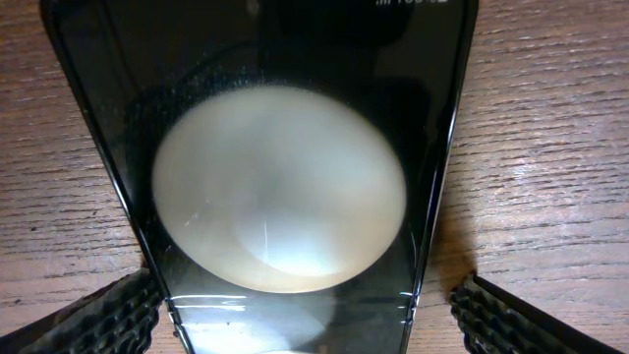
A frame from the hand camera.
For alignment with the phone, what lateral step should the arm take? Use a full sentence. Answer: With respect to the gripper tips, the lateral displacement of the phone is 3.0cm left.
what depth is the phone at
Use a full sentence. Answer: Looking through the camera, the phone is about 6.1cm away.
